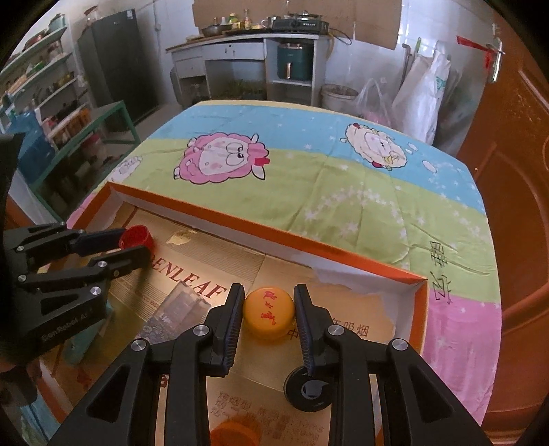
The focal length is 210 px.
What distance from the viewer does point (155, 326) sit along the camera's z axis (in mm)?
102

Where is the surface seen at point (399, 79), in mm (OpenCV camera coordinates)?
(992, -1195, 1060)

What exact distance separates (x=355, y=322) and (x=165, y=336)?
11.6cm

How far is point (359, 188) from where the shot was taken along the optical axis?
195 millimetres

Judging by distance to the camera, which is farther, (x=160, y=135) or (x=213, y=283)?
(x=160, y=135)

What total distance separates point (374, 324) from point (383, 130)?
0.929ft

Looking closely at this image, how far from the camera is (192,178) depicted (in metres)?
0.214

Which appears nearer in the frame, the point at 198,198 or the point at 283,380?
the point at 283,380

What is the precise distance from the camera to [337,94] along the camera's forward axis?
1228mm

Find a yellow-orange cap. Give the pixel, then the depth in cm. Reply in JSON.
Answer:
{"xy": [268, 313], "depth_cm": 10.7}

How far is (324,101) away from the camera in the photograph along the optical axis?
4.124ft

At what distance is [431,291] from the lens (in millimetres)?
132

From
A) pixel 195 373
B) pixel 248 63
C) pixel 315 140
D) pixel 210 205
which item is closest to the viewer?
pixel 195 373

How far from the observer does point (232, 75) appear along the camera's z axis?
142.7cm

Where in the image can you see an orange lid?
[233, 433]

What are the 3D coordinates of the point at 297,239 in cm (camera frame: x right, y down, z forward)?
(1.6, 0.3, 12.8)

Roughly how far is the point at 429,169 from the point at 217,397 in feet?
1.079

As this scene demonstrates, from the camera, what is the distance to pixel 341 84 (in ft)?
4.331

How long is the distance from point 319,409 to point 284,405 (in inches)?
0.89
